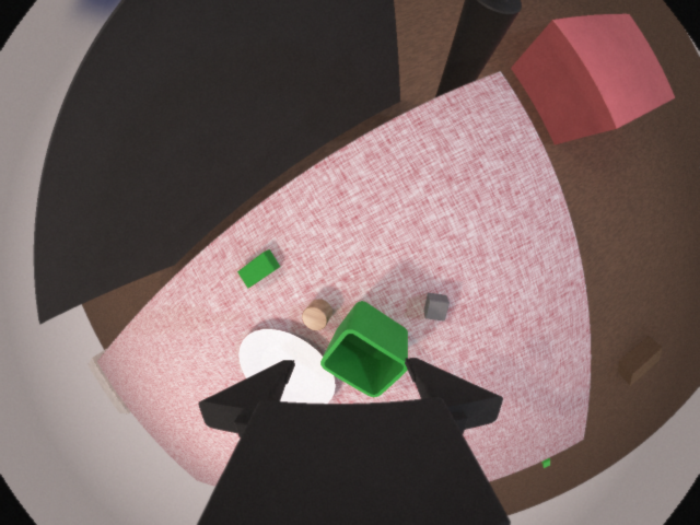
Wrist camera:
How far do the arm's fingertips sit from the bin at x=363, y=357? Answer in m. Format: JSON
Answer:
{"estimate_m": 0.256}
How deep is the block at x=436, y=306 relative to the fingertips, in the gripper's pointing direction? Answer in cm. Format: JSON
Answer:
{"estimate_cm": 18.1}
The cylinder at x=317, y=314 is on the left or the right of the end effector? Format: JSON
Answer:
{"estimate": "left"}
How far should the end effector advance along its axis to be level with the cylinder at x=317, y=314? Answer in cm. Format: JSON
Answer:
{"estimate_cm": 21.6}
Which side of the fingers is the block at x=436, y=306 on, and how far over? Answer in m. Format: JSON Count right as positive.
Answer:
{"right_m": 0.118}
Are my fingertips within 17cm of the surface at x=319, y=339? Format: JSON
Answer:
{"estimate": false}
